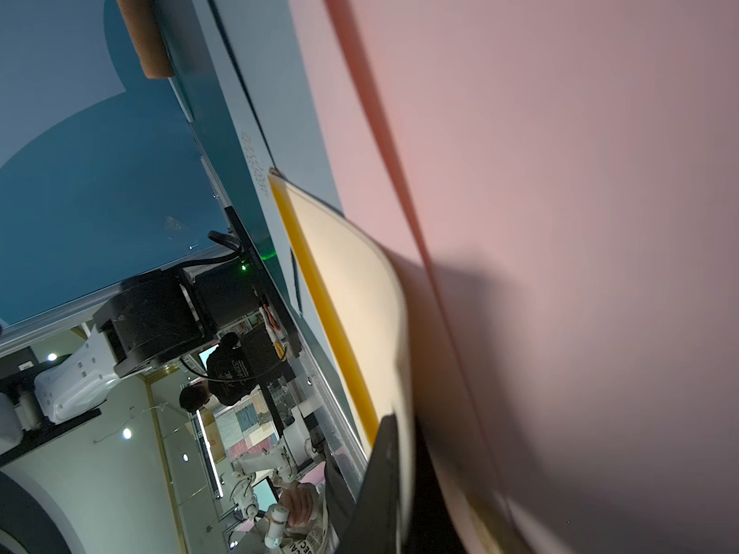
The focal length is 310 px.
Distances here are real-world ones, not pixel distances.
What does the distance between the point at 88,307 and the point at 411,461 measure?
0.746 meters

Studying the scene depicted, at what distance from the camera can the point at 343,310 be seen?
0.119 metres

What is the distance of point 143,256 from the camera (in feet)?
2.204

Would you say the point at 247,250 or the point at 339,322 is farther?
the point at 247,250

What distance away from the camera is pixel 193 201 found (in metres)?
0.641

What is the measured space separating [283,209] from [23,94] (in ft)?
1.768

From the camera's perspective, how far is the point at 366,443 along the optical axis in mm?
143

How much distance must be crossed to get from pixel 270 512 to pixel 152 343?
0.761m

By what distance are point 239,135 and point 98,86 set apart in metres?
0.466

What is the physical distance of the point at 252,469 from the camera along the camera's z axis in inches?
40.50

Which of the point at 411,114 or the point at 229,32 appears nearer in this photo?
the point at 411,114

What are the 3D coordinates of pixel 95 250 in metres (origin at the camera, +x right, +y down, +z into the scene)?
(-0.504, -0.047, 0.609)

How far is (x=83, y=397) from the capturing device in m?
0.382

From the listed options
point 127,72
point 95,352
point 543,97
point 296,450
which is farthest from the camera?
point 296,450

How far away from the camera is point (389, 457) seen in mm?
82

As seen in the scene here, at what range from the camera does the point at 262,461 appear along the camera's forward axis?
3.356 feet

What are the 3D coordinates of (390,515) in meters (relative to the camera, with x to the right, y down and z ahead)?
(0.005, 0.047, 0.068)
